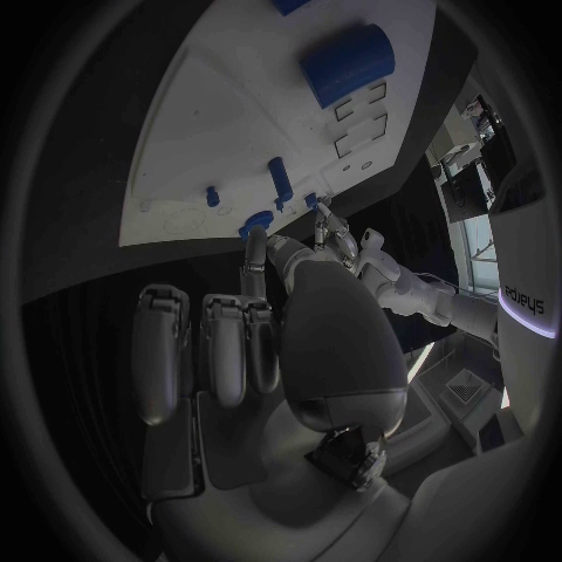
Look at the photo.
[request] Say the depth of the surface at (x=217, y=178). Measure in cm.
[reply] 14.1 cm
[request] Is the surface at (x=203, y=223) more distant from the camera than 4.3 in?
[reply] yes
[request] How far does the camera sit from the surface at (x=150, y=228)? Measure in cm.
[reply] 16.8 cm
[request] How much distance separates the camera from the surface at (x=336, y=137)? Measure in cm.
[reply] 14.1 cm
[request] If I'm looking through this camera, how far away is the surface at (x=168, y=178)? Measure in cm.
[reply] 10.6 cm
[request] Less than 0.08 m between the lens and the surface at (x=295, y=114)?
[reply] no
